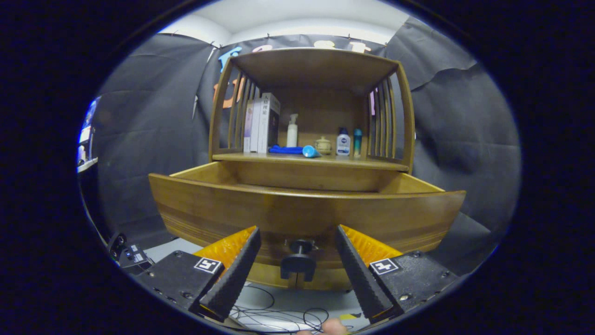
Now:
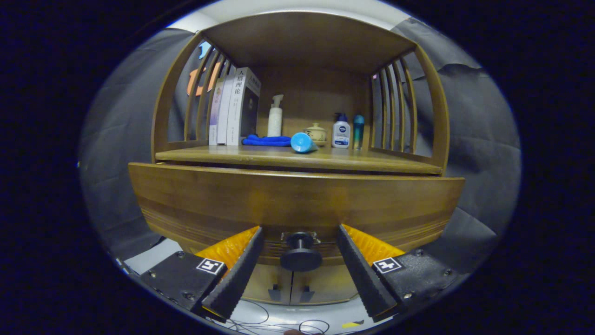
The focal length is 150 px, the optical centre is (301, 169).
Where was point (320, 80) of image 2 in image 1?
[326, 100]
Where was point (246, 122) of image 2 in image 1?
[271, 135]
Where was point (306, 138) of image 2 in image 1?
[312, 150]
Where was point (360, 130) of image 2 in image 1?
[359, 140]
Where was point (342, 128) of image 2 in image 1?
[343, 140]
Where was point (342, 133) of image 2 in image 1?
[343, 144]
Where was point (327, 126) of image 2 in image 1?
[332, 138]
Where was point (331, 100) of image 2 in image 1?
[335, 117]
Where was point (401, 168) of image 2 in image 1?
[367, 165]
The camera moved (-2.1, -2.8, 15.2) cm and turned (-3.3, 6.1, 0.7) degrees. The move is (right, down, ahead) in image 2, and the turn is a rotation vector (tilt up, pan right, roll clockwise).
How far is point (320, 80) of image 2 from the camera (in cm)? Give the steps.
In image 1: (326, 100)
Lens distortion: too large to triangulate
Depth ≈ 45.1 cm
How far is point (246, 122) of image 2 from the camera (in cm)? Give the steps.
In image 1: (271, 135)
Lens distortion: too large to triangulate
Depth ≈ 38.8 cm
